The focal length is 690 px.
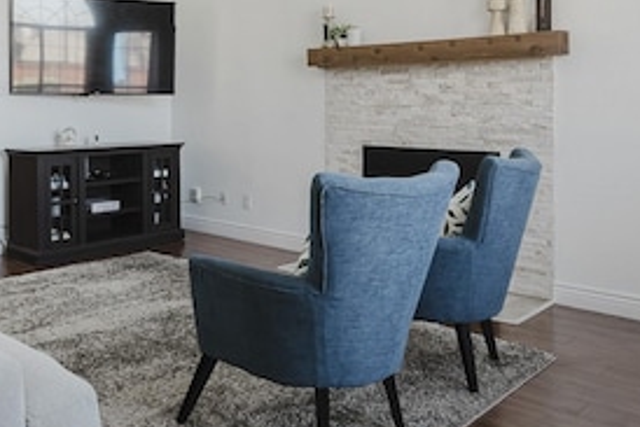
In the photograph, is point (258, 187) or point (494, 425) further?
point (258, 187)

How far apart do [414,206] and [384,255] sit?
0.57ft

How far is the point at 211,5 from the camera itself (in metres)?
5.79

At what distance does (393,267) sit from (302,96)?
130 inches

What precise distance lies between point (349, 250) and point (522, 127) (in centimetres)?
265

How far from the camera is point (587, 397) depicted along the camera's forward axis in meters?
3.10

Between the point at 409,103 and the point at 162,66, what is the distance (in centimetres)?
218

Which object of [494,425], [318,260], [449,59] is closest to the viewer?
[318,260]

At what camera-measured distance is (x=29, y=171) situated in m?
4.70

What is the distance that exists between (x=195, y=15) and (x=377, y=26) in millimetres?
1847

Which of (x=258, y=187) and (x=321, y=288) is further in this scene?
(x=258, y=187)

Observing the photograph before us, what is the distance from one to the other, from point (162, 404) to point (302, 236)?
115 inches

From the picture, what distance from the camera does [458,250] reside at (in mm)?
2920

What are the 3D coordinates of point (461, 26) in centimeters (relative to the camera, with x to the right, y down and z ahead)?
(89, -122, 457)

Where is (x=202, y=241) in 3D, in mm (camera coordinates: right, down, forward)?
(-999, 224, 5759)

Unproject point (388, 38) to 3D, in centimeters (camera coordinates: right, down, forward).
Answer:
(46, -124, 488)

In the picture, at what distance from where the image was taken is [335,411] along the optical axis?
2740 mm

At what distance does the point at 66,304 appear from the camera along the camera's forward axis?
3.81 metres

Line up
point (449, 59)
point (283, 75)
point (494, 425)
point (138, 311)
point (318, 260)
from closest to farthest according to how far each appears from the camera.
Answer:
point (318, 260) → point (494, 425) → point (138, 311) → point (449, 59) → point (283, 75)

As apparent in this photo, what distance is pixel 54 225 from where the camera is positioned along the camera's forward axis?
15.8 feet

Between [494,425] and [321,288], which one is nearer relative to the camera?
[321,288]

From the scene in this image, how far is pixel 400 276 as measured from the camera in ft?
7.59

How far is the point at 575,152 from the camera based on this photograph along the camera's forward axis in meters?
4.32
